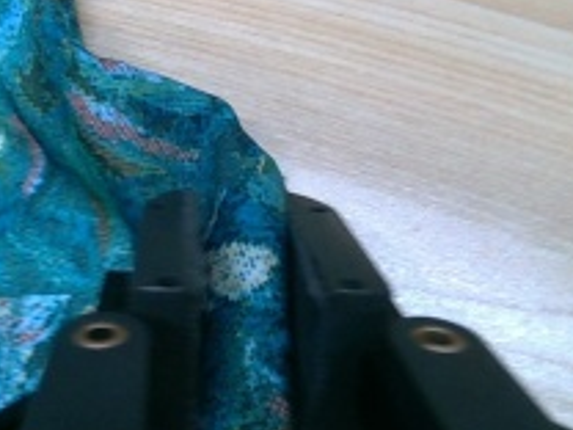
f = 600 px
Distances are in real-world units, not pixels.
> Now find how far the spot at pixel (119, 257) is from the spot at pixel (320, 293).
0.036 metres
> Which one's further back, the spot at pixel (353, 84) or the spot at pixel (400, 334)?
the spot at pixel (353, 84)
> What's the range from the camera to the spot at pixel (119, 257)?
0.093 metres
> Do you think the spot at pixel (389, 108) or the spot at pixel (100, 133) is closer to the camera?
the spot at pixel (100, 133)
> Could you estimate how far the spot at pixel (320, 293) is from the camera?
0.074 metres
> In this picture, how far from the camera is the spot at pixel (563, 348)?
0.116 metres
